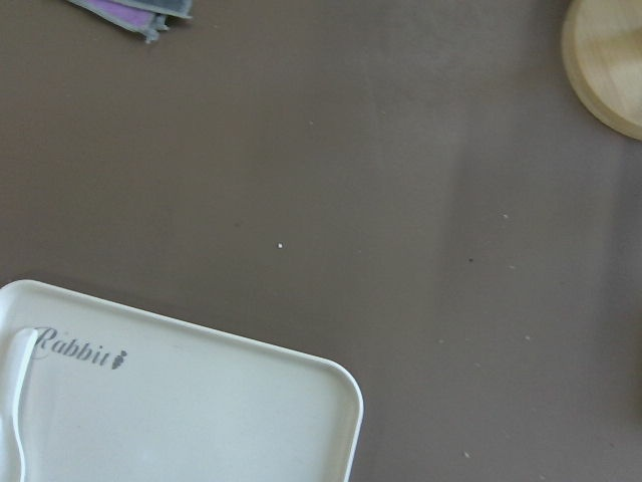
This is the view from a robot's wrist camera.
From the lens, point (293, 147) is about 0.36 m away.
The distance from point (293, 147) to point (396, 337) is 0.17 m.
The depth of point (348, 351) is 0.34 m.
